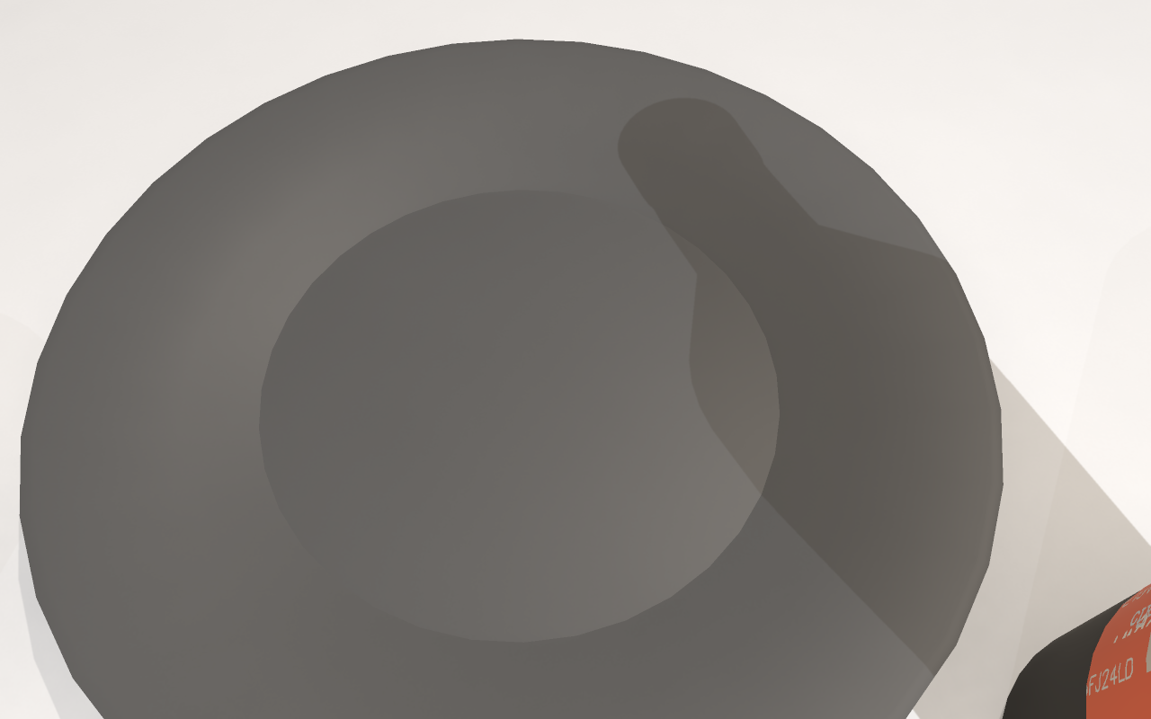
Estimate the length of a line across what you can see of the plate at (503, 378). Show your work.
Actual span: about 24.5 cm
Opposite edges: (33, 378), (993, 378)
Apparent span = 993 - 33 = 960 px
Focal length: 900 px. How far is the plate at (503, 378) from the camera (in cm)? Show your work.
Distance from the camera = focal length * actual span / apparent span = 900 * 24.5 / 960 = 23.0 cm
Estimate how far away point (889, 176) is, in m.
0.297
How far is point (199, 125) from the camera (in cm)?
30.5
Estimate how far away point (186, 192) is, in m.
0.265
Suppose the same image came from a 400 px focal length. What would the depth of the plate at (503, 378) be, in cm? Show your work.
Distance from the camera = focal length * actual span / apparent span = 400 * 24.5 / 960 = 10.2 cm
